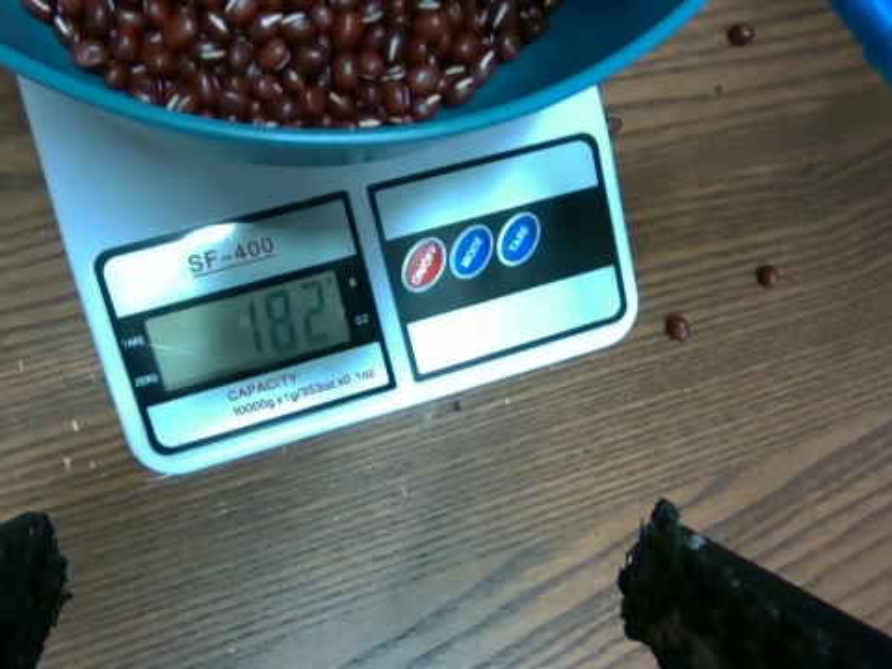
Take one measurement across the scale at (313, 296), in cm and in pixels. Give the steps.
Real span: about 15.1 cm
Edges: (77, 284), (608, 136)
Apparent span = sqrt((608 - 77)^2 + (284 - 136)^2) = 551 px
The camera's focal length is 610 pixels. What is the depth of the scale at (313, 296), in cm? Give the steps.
Distance = focal length * real span / apparent span = 610 * 15.1 / 551 = 16.7 cm
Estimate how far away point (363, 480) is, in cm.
18.3
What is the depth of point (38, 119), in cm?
14.9
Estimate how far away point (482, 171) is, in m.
0.167
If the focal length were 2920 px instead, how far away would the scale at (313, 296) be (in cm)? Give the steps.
Distance = focal length * real span / apparent span = 2920 * 15.1 / 551 = 80.0 cm
